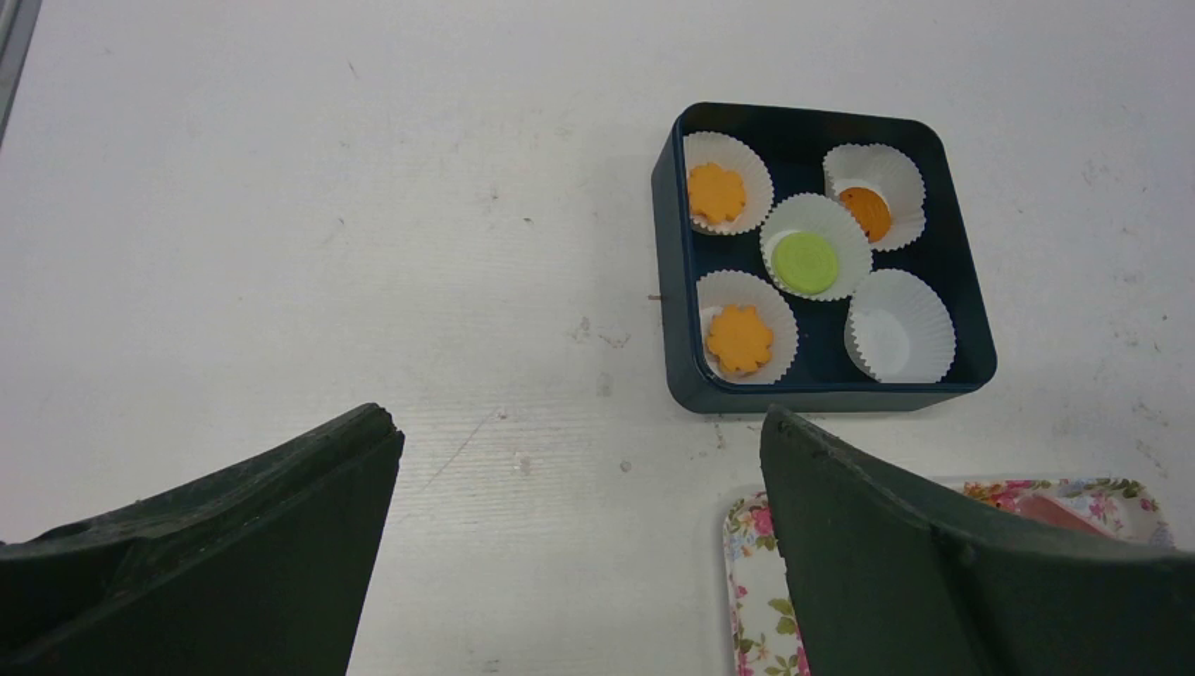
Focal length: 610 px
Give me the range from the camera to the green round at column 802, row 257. 41.0 cm
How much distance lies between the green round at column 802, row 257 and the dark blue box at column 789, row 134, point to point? 8.3 cm
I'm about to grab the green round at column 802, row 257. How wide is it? 4.5 cm
